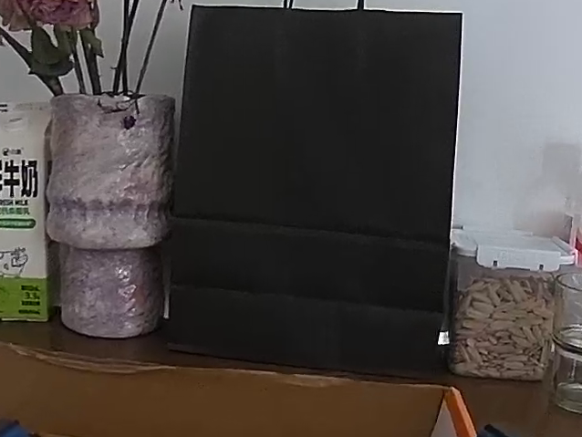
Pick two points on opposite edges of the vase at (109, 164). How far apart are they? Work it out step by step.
Actual size ≈ 14.4 cm
Endpoints: (107, 249), (112, 97)
Size in the image = sqrt((112 - 107)^2 + (249 - 97)^2) = 152 px
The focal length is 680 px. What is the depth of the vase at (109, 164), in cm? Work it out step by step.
Depth = focal length * actual size / size in the image = 680 * 14.4 / 152 = 64.4 cm
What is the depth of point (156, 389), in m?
0.426
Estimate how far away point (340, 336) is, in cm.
61.0
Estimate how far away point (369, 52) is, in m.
0.565
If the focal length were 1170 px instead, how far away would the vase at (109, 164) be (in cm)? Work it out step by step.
Depth = focal length * actual size / size in the image = 1170 * 14.4 / 152 = 110.8 cm
